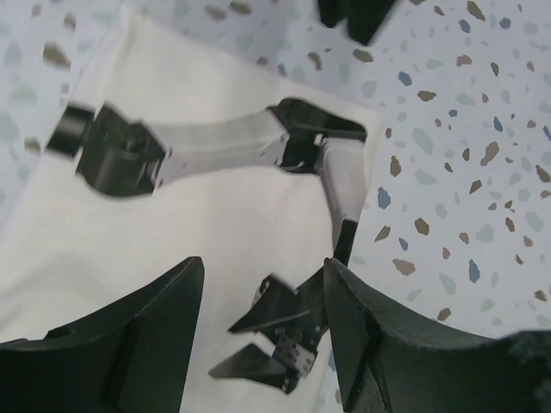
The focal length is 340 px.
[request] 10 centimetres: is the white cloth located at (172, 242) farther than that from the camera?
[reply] yes
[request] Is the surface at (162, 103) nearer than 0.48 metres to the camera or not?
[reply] yes
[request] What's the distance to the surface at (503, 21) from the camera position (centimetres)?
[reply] 35.3 centimetres
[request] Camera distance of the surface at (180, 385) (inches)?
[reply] 4.5 inches
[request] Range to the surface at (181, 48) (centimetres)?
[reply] 27.9 centimetres
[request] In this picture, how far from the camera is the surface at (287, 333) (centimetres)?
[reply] 22.6 centimetres
